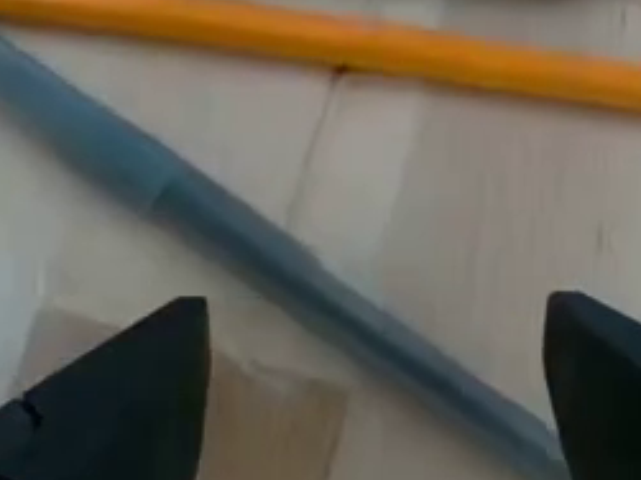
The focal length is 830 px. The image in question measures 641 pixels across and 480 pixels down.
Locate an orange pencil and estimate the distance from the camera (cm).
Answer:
(251,31), 12.4 cm

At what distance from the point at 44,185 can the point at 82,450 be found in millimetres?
62

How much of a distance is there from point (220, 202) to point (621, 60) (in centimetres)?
7.2

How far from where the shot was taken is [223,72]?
0.414 feet

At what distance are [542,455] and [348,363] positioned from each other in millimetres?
32

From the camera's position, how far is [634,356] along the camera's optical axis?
8.6 centimetres

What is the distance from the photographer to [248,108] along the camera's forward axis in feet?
0.414

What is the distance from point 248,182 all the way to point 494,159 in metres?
0.039

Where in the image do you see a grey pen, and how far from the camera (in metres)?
(238, 248), 0.122 metres

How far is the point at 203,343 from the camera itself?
0.101 m

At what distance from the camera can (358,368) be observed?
12.3 cm

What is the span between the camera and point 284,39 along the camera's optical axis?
125 millimetres

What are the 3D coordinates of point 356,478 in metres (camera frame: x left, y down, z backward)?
(-0.005, 0.034, -0.121)

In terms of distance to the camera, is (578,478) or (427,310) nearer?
(578,478)

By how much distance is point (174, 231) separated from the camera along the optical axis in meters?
0.121

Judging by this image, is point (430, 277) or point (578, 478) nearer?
point (578, 478)

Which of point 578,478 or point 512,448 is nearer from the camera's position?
point 578,478

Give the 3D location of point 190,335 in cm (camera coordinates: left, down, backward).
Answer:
(1.5, 1.1, -9.5)

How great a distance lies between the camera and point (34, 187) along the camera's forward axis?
119mm
